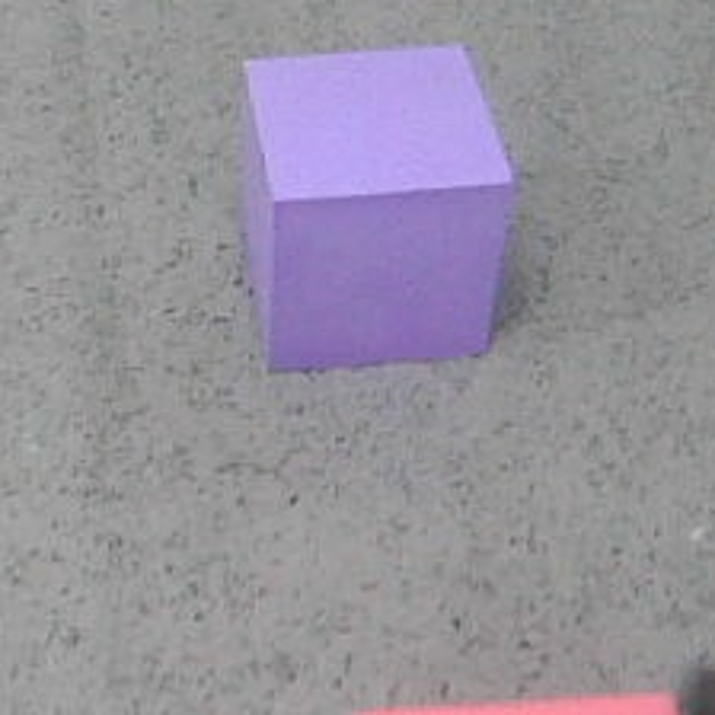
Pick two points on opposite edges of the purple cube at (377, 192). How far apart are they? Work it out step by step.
Real size: about 8.2 cm
Opposite edges: (368, 51), (389, 360)
Apparent size = sqrt((389 - 368)^2 + (360 - 51)^2) = 310 px
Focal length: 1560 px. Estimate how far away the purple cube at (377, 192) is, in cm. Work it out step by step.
Depth = focal length * real size / apparent size = 1560 * 8.2 / 310 = 41.3 cm
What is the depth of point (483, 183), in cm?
38.3
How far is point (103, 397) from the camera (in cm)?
41.9
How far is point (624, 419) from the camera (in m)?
0.411
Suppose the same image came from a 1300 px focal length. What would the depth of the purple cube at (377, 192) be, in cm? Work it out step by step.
Depth = focal length * real size / apparent size = 1300 * 8.2 / 310 = 34.4 cm
